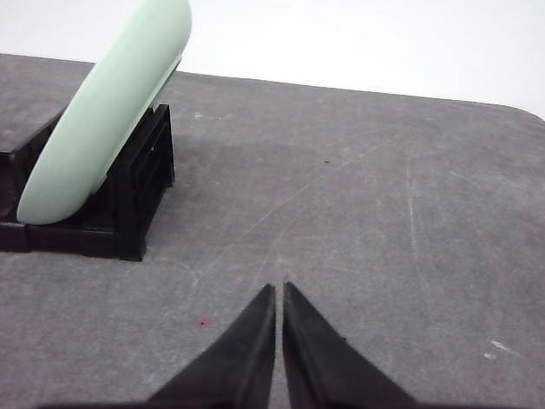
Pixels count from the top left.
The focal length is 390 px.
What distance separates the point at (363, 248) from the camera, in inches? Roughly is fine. About 13 inches
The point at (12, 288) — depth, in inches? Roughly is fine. About 10 inches
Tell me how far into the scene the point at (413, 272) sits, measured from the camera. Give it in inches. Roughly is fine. About 12 inches
